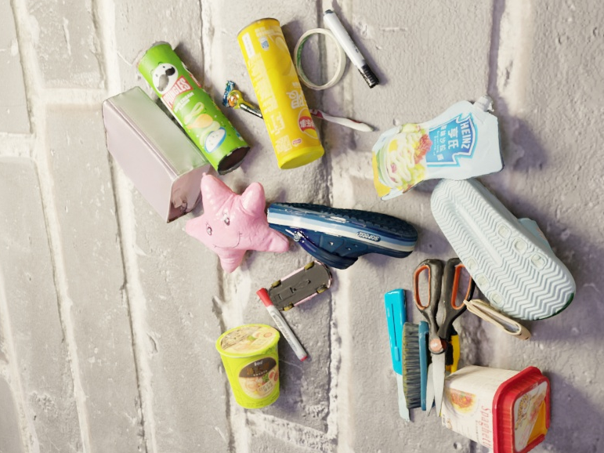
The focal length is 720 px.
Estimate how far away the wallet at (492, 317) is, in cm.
96.3
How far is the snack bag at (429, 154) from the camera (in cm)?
97.2
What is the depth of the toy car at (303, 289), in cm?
119.3
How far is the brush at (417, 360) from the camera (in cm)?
108.5
